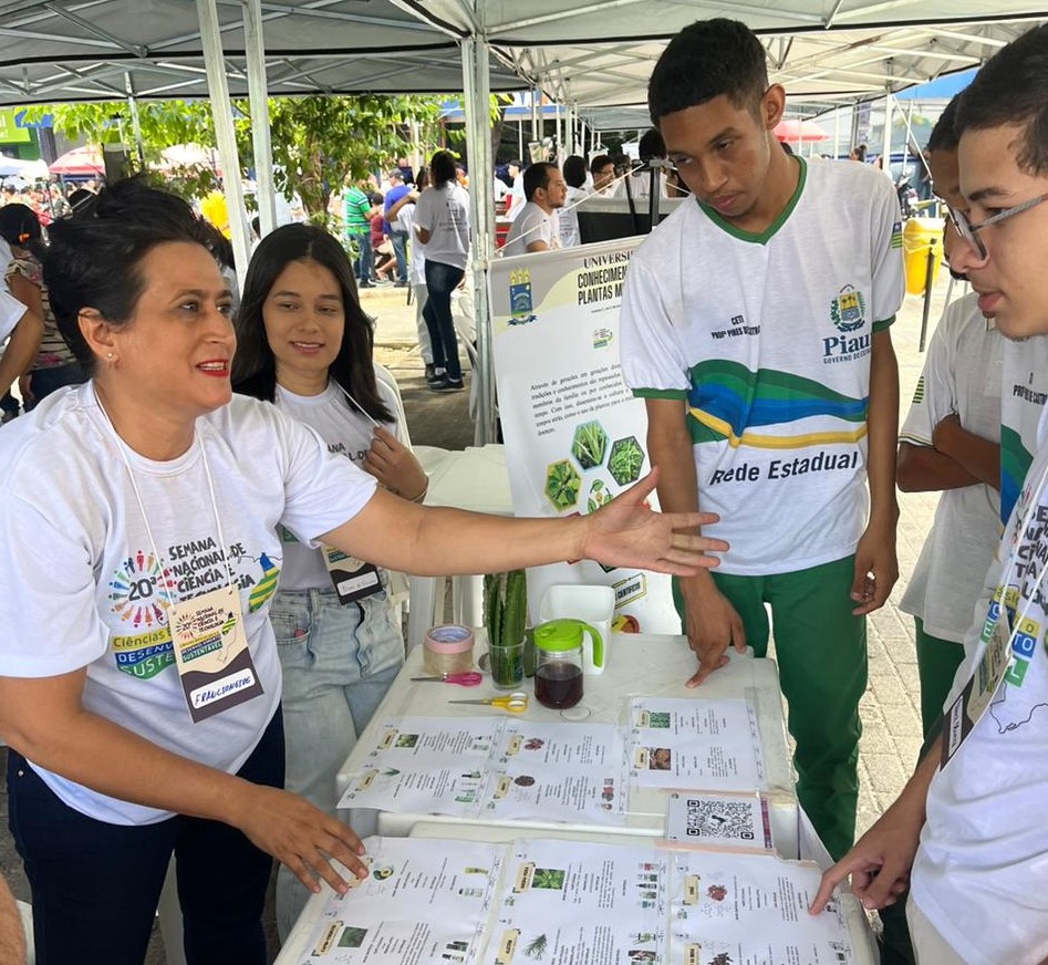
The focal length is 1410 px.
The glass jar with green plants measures 0.07 m across.
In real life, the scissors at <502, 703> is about 0.13 m long.
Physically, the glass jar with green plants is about 0.19 m in length.
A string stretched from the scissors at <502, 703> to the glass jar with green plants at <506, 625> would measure 0.13 m.
